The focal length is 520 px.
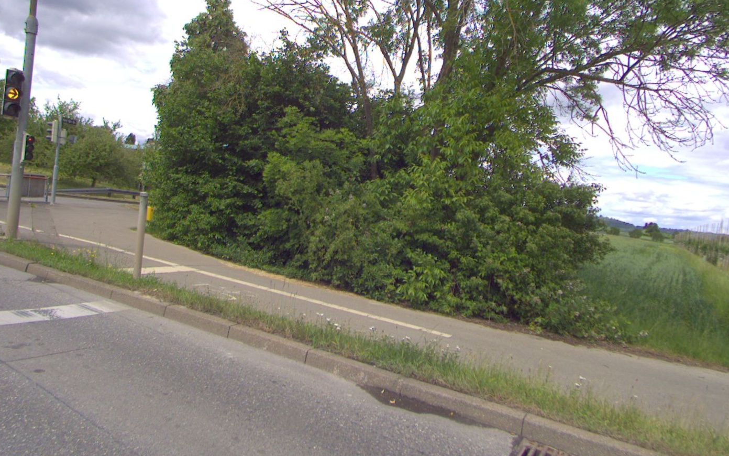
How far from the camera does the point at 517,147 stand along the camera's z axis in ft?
34.5

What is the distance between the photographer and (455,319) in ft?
32.1

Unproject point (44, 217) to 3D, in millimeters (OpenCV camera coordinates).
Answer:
(-9951, -295, 15500)

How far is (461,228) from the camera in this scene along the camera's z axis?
10464 millimetres

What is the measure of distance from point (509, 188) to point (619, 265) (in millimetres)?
16867

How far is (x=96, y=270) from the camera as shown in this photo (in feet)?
25.9

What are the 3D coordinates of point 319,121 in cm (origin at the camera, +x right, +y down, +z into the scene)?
(-124, -281, 1409)

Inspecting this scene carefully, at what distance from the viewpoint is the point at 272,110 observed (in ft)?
43.1

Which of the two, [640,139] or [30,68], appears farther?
[640,139]

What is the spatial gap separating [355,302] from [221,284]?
8.10ft

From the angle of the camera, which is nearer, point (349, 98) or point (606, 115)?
point (606, 115)

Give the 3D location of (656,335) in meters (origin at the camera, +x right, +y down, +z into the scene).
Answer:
(5.46, 1.93, 10.10)

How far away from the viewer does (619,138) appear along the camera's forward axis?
969cm

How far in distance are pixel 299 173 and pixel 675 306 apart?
10.5 meters

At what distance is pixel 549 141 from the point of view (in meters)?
11.4

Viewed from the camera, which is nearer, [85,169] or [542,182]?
[542,182]

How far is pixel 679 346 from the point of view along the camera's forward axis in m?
9.89

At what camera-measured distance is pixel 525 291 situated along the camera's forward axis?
1023 centimetres

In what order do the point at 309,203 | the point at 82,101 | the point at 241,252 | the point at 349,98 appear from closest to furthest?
1. the point at 309,203
2. the point at 241,252
3. the point at 349,98
4. the point at 82,101

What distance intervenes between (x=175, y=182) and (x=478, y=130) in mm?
8890

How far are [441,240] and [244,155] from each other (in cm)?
605

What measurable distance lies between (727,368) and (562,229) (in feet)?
11.5

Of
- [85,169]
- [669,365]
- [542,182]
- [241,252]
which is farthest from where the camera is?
[85,169]
